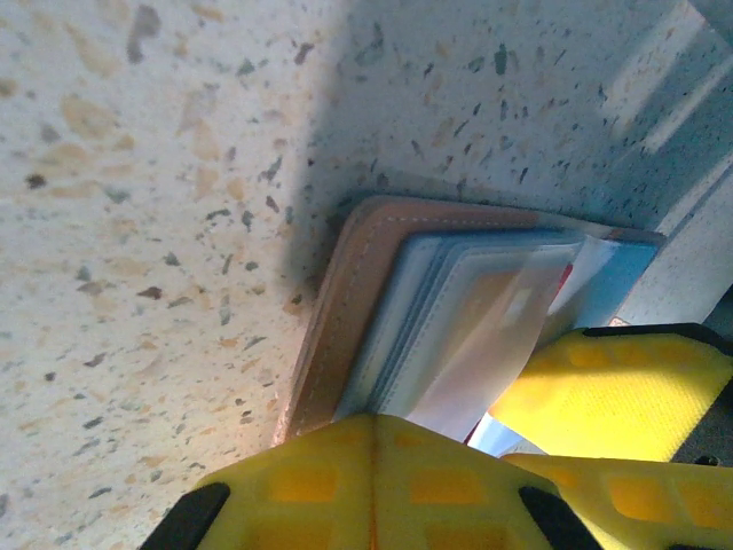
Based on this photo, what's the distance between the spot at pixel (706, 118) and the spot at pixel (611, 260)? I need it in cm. Best guess: 6.2 cm.
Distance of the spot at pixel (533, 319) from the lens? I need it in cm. It's about 11.5 cm away.
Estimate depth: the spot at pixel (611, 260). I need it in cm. 13.9 cm, roughly.
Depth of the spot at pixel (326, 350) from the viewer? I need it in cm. 7.6 cm or so.
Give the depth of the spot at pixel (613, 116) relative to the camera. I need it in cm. It's roughly 10.7 cm from the lens.
